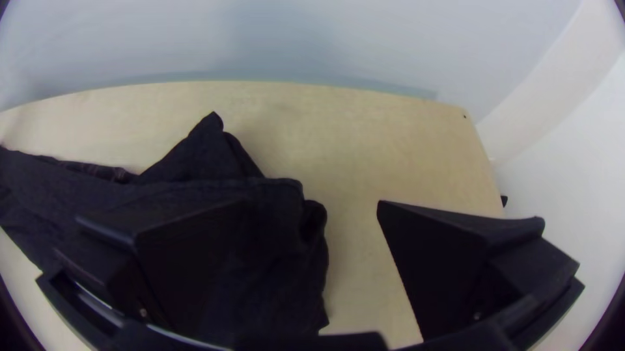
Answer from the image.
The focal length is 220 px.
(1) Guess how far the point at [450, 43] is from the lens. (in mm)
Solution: Around 293 millimeters.
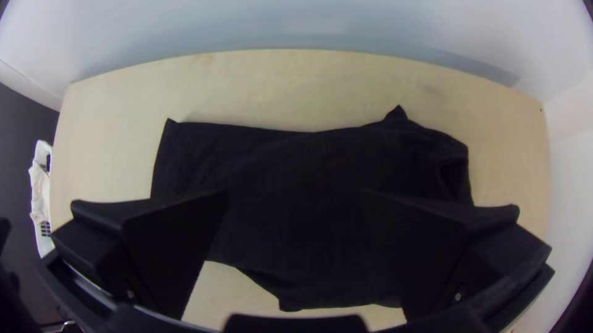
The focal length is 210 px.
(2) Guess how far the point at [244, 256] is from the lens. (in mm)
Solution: Around 187 millimeters.
